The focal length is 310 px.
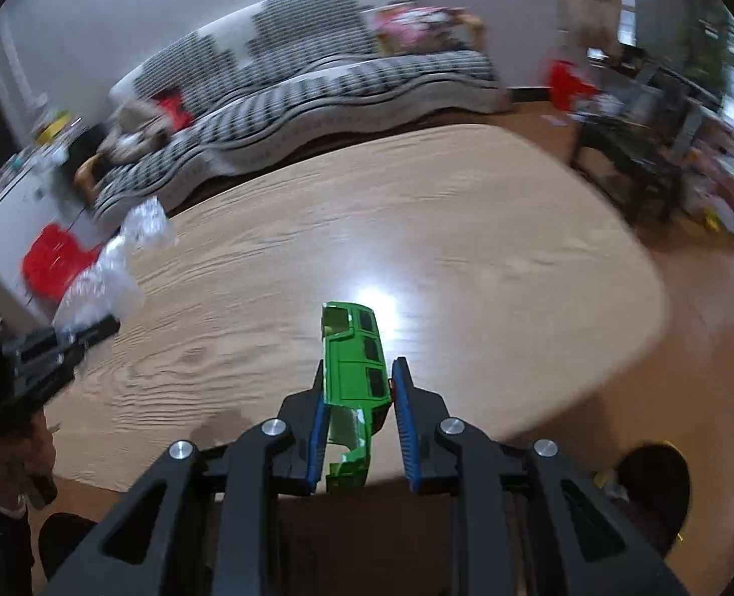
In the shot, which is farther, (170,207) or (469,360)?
(170,207)

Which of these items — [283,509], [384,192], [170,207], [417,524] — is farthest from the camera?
[170,207]

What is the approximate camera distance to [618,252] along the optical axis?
277mm

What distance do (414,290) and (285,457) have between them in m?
0.26

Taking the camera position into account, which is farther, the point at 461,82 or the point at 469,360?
the point at 461,82

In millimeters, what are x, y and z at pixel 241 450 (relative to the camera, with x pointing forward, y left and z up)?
(66, 31, -38)

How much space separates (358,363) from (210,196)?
1.05m

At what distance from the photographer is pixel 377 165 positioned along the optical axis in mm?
473

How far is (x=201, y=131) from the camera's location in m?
0.84

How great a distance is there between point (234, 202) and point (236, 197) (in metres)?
0.02

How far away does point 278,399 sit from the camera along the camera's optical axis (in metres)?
0.27

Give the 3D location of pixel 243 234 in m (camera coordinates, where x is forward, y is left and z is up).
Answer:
(0.438, 0.189, 0.098)

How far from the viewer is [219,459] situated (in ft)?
0.22

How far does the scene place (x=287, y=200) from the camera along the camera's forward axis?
0.47 metres

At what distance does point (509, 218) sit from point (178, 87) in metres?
1.53

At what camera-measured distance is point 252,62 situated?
101.4cm

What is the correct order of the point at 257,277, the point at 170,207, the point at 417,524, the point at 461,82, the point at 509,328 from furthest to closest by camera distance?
the point at 170,207 → the point at 461,82 → the point at 257,277 → the point at 509,328 → the point at 417,524

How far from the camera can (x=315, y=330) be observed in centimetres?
30.7

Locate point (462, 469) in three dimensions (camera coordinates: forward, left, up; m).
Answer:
(0.061, -0.022, -0.040)

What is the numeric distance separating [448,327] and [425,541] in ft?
0.62

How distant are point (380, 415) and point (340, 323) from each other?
3.8 cm

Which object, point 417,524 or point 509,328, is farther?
point 509,328

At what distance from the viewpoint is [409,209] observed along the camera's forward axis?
1.276 ft
